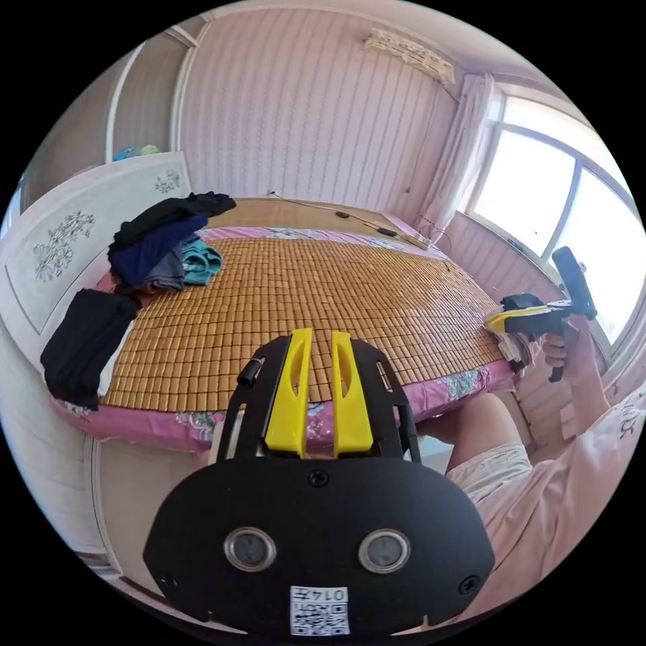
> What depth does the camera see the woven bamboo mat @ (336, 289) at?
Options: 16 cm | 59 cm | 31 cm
59 cm
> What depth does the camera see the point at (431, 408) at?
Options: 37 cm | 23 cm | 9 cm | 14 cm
37 cm
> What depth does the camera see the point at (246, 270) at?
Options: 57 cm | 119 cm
57 cm
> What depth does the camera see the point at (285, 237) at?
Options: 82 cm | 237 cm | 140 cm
82 cm
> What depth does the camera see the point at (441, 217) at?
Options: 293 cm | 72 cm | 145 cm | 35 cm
145 cm
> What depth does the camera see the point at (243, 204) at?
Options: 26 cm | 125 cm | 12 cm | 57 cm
125 cm
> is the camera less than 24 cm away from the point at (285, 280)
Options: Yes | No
No
